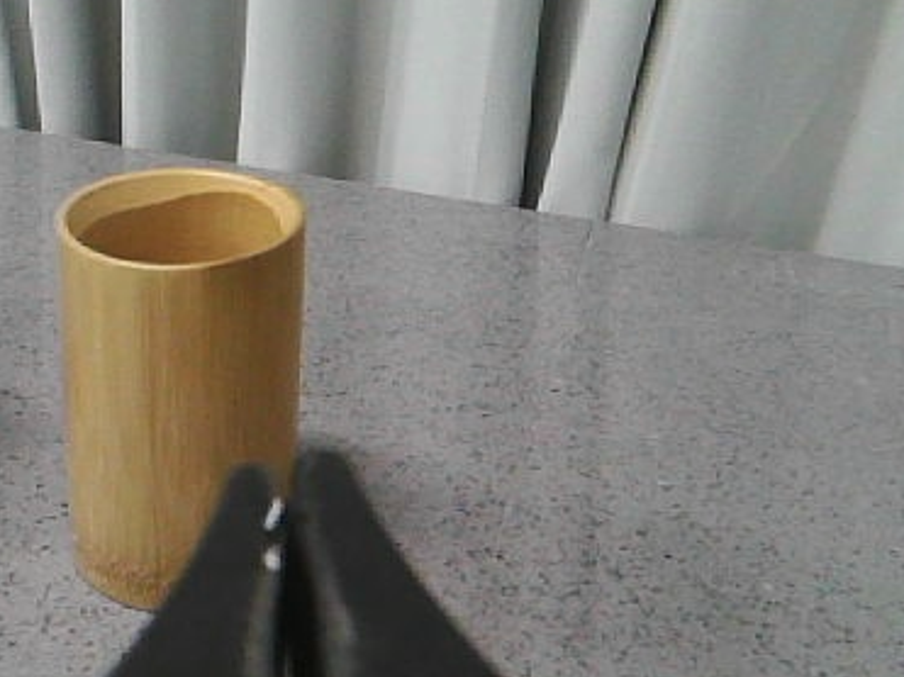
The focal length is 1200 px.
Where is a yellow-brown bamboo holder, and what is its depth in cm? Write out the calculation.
Location: (159, 415)
Opposite edges: (67, 388), (298, 388)
Size in the image = 298 − 67 = 231 px
True size ≈ 7.4 cm
Distance = focal length × true size / size in the image = 1200 × 7.4 / 231 = 38.4 cm
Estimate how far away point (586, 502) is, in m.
0.465
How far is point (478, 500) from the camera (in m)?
0.465
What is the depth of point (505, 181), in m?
0.739
